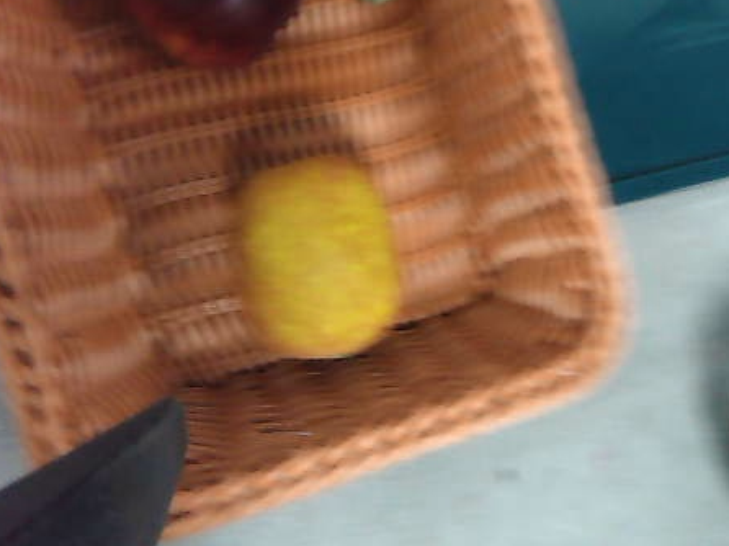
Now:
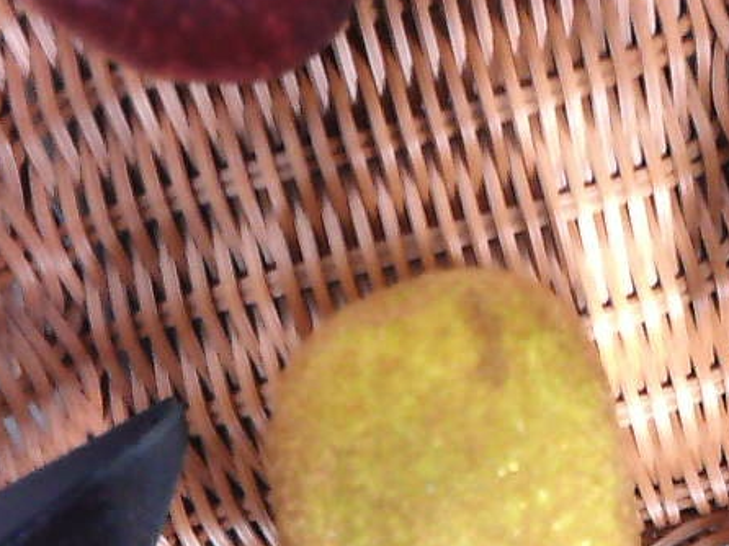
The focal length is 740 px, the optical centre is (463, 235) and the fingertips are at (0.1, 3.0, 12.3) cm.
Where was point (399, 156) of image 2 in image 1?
[281, 126]
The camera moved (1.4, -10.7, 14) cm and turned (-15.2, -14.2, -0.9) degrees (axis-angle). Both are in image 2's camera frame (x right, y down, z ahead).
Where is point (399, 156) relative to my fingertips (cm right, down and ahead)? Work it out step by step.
Same point in image 1: (281, 126)
Lens distortion: small
Corrected for the turn = (281, 126) rotated by (15.2, 14.2, 0.9) degrees = (466, -84)
Parallax in y = -84 - 156 = -240 px
Pixels from centre = -84 - 235 = -319 px
Depth = (focal length * move down - pixels from centre * move ahead) / parallax = (740 * (-10.7) - (-319) * 14) / (-240) = (-7918 - (-4466)) / (-240) = -3452 / (-240) = 14.4 cm
Right of the camera = (x - centre x) * depth / focal length = (399 - 463) * 14.4 / 740 = -1.2 cm
Down from the camera = (y - centre y) * depth / focal length = (156 - 235) * 14.4 / 740 = -1.5 cm
From the fingertips = (right, down, depth) - fingertips = (-1.2, -1.5, 14.4) - (0.1, 3.0, 12.3) = (-1.3, -4.5, 2.1) cm
Between the fingers? no
